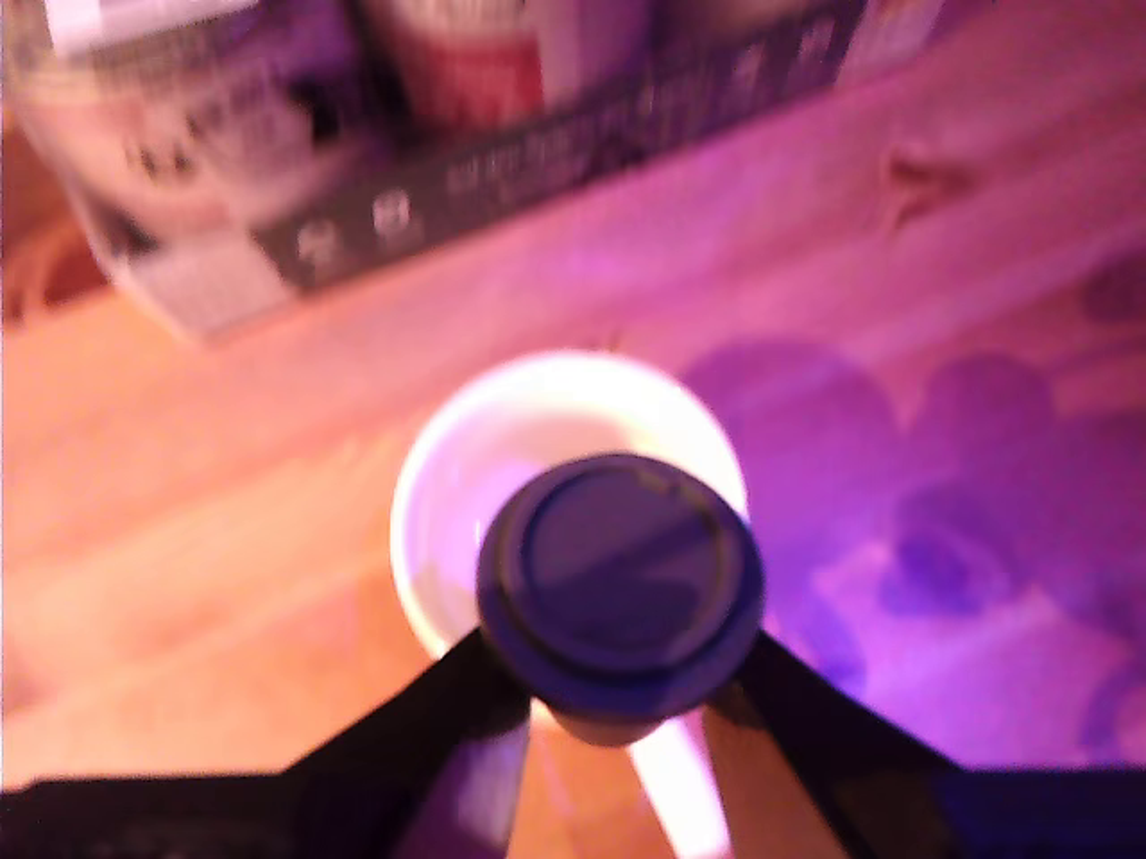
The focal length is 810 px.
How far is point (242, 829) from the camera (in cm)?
5.5
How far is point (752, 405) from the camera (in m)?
0.28
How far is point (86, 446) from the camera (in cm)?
29.1
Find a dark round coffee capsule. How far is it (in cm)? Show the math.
Position in the image: (622, 577)
Opposite edges: (521, 489), (717, 686)
Size in pixels = sqrt((717 - 521)^2 + (686 - 489)^2) = 278 px
True size: about 3.1 cm
Distance = focal length * true size / size in pixels = 810 * 3.1 / 278 = 9.0 cm
